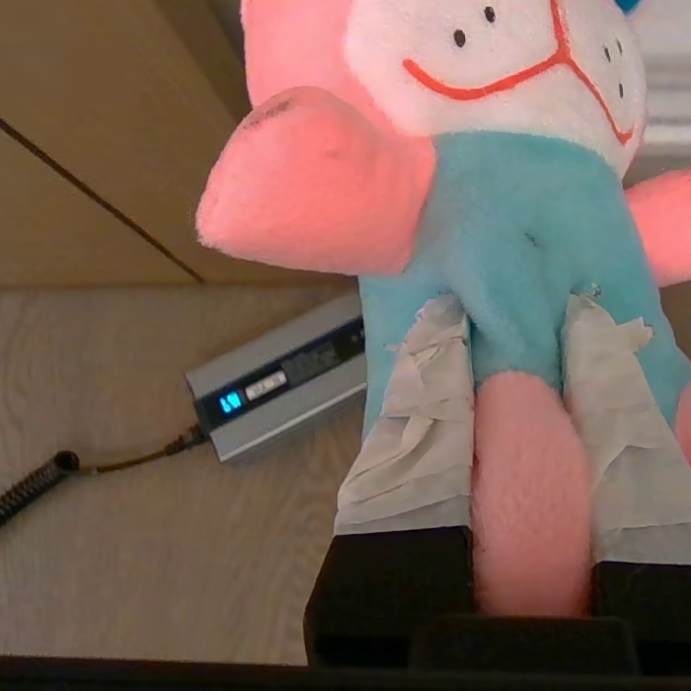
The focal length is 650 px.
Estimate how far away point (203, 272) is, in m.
0.709
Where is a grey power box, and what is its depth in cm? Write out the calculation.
Location: (291, 376)
Endpoints: (266, 334), (310, 421)
Size in pixels = sqrt((310 - 266)^2 + (421 - 334)^2) = 97 px
True size: about 10.5 cm
Distance from the camera = focal length * true size / size in pixels = 650 * 10.5 / 97 = 70.4 cm
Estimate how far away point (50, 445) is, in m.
0.733
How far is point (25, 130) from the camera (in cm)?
44.1
